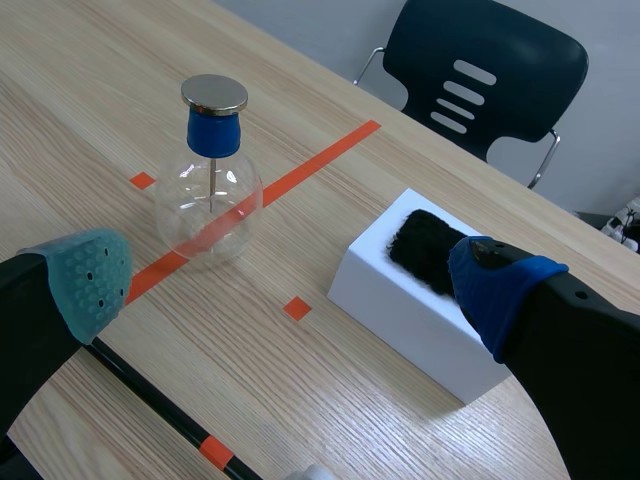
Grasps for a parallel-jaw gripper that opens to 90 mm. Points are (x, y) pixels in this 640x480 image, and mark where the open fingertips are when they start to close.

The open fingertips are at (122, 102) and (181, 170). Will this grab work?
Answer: No

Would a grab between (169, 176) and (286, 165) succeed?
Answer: No

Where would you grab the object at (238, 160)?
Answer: [[174, 132], [252, 138]]

